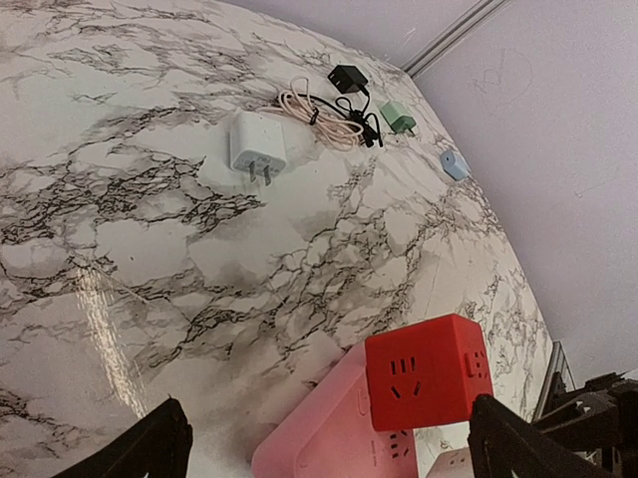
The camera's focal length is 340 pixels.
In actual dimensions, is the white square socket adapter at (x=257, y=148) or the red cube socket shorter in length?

white square socket adapter

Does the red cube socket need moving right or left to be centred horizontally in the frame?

left

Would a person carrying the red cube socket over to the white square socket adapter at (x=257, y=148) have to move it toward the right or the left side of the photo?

left

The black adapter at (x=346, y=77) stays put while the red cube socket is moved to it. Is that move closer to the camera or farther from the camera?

farther

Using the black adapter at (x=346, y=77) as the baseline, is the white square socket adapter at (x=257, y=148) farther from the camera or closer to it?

closer

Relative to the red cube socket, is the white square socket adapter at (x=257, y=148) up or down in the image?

up

